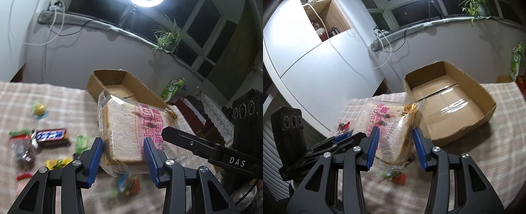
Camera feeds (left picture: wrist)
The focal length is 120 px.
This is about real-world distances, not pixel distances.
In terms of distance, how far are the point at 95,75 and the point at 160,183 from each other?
329 millimetres

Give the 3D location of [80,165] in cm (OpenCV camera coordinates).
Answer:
(-3.4, 4.0, 6.7)

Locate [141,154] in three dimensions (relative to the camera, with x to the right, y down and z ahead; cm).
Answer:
(1.1, 4.8, 11.3)

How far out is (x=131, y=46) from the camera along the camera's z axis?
0.650 m

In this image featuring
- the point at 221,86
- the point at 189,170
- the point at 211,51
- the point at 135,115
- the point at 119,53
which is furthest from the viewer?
the point at 211,51

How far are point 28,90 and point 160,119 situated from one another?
12.53 inches

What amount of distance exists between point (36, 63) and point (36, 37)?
0.170 metres

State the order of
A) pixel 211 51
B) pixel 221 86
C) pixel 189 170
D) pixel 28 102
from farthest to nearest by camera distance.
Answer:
pixel 211 51, pixel 221 86, pixel 28 102, pixel 189 170

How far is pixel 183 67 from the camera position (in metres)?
0.901

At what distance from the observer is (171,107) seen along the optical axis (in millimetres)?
526

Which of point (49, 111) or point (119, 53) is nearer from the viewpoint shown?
point (49, 111)

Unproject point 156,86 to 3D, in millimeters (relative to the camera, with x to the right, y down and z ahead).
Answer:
(208, -174, 959)

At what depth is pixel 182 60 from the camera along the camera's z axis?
1.790m

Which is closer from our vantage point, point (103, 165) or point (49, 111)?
point (103, 165)

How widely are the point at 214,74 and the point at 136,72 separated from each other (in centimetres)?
88.5

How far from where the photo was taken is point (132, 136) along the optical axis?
12.1cm

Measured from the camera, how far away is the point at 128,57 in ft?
2.306

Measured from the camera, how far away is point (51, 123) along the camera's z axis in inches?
7.78

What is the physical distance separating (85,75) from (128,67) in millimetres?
282

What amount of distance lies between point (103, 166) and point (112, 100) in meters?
0.077

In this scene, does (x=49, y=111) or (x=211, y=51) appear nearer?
(x=49, y=111)

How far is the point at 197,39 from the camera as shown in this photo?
1512 mm

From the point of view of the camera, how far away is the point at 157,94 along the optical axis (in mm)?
1038
